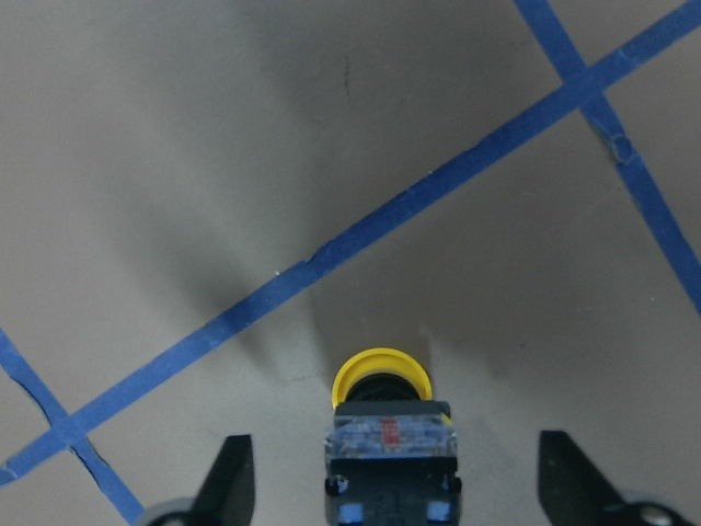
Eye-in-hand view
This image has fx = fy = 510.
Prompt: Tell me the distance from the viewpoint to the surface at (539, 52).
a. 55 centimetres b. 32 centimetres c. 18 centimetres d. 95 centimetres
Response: c

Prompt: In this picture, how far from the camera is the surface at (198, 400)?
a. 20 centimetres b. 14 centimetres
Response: a

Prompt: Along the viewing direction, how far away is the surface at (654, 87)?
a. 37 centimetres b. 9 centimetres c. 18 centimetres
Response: c

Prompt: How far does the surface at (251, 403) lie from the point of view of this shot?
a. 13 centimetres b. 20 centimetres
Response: b

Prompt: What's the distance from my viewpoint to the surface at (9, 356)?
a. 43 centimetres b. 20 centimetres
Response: b

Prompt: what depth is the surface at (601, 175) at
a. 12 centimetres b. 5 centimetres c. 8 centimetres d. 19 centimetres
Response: d

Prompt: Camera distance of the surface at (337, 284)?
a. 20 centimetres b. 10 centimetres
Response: a

